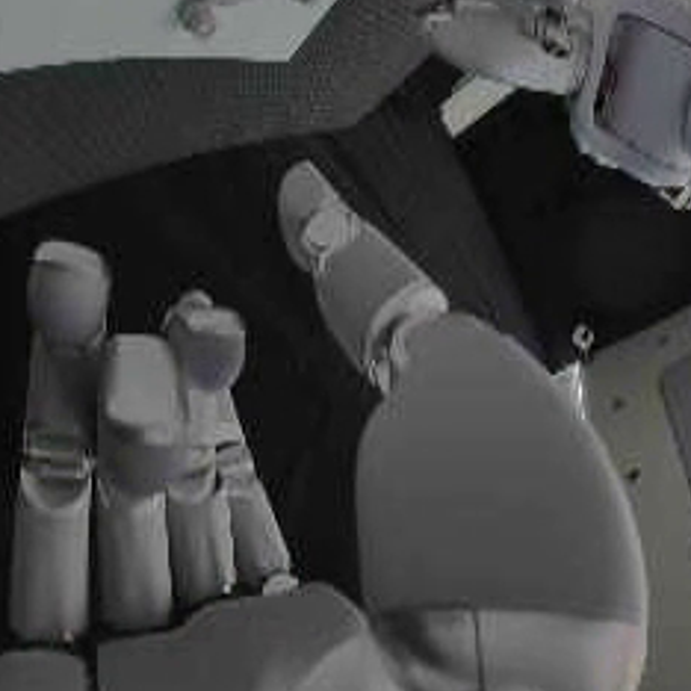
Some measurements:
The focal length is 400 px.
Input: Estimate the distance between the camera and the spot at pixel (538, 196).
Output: 2.63 metres.
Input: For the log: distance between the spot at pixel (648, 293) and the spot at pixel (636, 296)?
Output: 0.10 metres.
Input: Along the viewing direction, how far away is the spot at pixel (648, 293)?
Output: 2.49 metres.
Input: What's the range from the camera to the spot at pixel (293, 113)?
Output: 0.50 metres.
